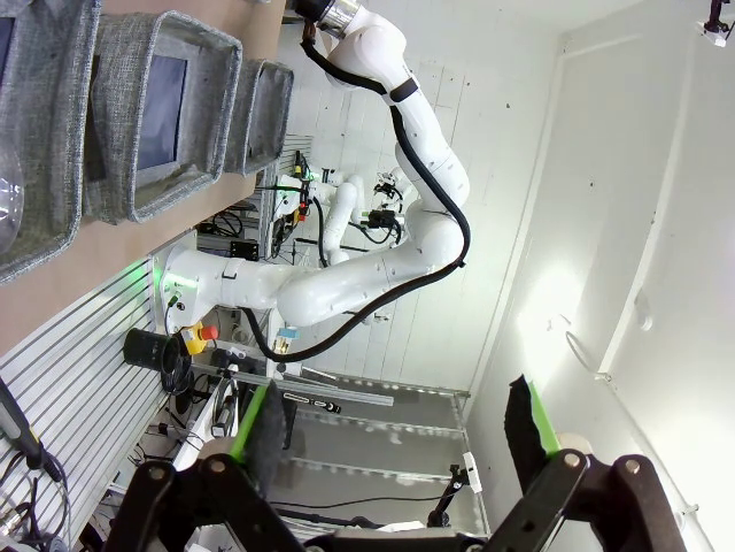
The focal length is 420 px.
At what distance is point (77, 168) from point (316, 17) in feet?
1.941

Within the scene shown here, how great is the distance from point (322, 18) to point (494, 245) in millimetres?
3275

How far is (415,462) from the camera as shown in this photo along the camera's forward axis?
3.420 metres

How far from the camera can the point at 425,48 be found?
3111mm

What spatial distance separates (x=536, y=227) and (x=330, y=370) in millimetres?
2452

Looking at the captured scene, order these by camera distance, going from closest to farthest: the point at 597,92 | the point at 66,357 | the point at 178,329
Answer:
1. the point at 66,357
2. the point at 178,329
3. the point at 597,92

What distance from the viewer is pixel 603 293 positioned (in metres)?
2.238

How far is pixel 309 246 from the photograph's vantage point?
270.0 centimetres

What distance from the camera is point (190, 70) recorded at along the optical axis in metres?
0.527

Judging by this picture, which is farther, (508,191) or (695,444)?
(508,191)

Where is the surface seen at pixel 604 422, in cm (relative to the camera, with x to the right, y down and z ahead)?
(128.5, 77.7, 196.7)

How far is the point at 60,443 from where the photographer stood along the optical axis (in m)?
0.523

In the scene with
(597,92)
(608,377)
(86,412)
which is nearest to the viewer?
(86,412)

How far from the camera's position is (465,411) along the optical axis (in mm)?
4302

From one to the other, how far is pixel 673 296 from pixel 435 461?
2.569 m

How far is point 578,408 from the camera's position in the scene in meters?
2.269

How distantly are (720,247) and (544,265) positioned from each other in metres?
1.825

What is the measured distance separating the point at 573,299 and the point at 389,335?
193.7 cm

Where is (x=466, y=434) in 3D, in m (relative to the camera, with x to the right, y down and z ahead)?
(0.935, 1.502, 3.866)

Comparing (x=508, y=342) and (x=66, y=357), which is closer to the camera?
(x=66, y=357)

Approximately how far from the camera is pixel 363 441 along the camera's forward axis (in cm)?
358.2

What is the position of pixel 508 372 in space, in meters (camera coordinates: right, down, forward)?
(1.212, 0.802, 3.525)

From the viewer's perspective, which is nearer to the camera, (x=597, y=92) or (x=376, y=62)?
(x=376, y=62)
